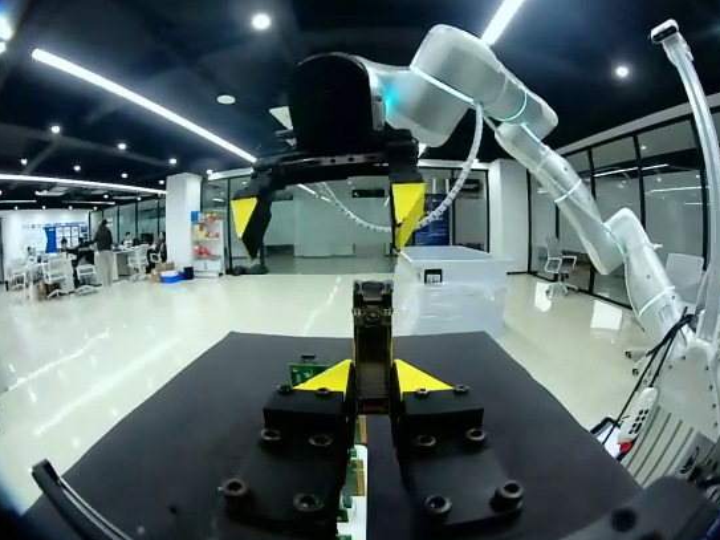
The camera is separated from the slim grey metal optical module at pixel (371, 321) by 0.1 m.
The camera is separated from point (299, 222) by 5.8 m.
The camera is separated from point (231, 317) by 3.1 m.
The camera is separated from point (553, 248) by 4.1 m.
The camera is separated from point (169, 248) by 5.1 m.
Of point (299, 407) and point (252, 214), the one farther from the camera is point (252, 214).
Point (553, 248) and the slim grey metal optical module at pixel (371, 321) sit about 5.3 m from each other.
